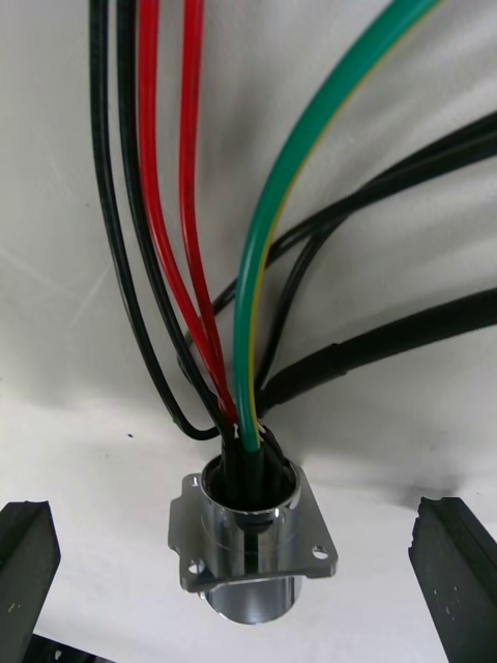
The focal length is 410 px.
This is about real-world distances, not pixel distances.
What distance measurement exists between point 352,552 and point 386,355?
8.0cm

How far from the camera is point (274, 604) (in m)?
0.09

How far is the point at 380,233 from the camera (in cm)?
6.4

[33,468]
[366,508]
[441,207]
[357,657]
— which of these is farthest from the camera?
[357,657]

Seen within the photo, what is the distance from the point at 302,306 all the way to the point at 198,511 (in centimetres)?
5.5

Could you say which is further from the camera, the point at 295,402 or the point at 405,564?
the point at 405,564

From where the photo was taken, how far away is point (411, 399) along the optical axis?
8.2 cm

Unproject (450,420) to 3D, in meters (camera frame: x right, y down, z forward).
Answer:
(0.042, 0.018, 0.082)

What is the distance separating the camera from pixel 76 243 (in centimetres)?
8.2

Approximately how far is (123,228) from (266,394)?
0.146ft

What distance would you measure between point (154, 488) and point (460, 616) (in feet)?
0.30

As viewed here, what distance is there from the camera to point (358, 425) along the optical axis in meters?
0.09

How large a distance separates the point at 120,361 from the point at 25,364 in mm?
32

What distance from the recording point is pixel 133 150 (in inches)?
2.46

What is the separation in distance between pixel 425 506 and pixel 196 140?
9.4cm

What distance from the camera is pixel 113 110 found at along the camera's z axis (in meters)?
0.07

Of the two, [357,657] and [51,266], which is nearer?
[51,266]

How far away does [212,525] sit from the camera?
87 millimetres

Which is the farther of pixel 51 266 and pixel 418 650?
pixel 418 650

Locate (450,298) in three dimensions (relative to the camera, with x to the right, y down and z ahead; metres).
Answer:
(0.035, -0.005, 0.068)

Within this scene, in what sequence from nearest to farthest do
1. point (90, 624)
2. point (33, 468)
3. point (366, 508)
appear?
1. point (366, 508)
2. point (33, 468)
3. point (90, 624)

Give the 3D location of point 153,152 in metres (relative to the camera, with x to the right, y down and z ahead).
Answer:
(-0.014, -0.028, 0.063)

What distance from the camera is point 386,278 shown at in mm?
68
